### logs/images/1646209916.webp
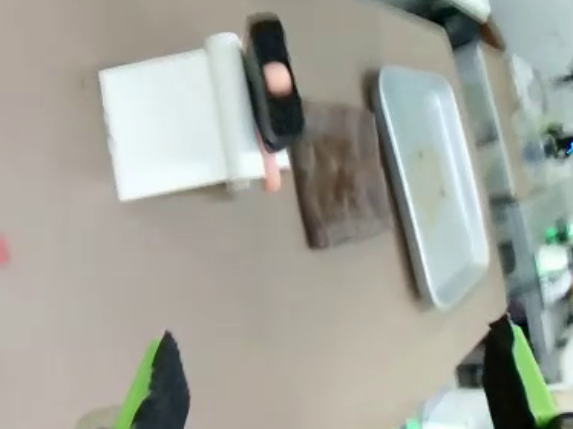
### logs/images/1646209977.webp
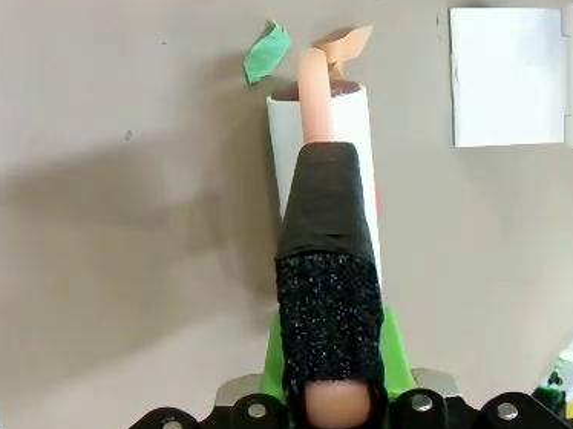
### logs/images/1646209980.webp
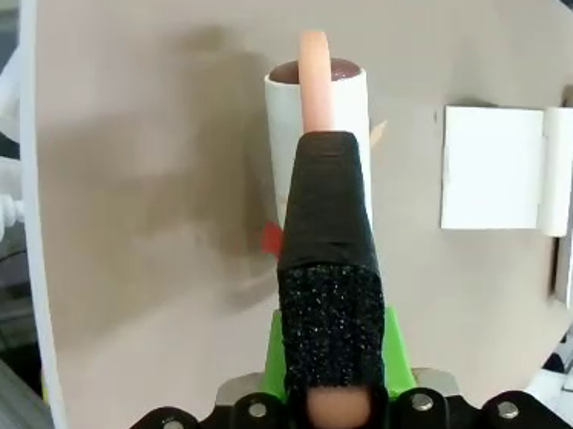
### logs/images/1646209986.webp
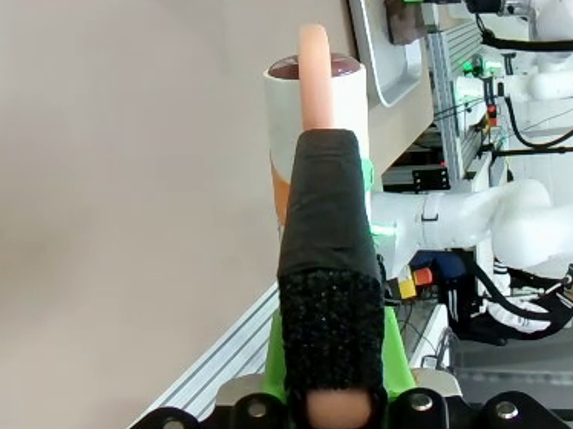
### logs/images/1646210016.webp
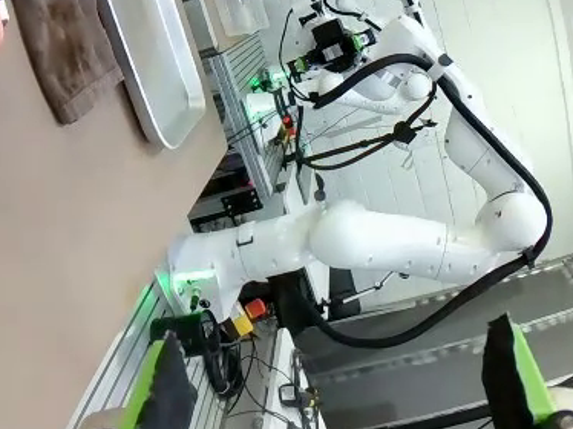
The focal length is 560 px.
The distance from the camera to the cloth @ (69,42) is 22.3 in.
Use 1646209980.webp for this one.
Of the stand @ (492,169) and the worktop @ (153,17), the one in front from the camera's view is the worktop.
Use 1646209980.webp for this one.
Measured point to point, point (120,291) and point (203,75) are 4.0 in apart.
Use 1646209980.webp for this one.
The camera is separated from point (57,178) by 7.8 in.
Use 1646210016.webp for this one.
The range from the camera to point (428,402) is 134.5 in.
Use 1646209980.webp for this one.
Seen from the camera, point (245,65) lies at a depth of 10.4 in.
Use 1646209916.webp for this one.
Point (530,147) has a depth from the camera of 79.5 in.
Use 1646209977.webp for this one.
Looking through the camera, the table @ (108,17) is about 7.8 in away.
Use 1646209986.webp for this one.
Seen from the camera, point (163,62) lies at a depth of 17.5 in.
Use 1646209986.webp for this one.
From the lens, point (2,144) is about 12.4 in away.
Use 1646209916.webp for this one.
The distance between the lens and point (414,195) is 31.5 in.
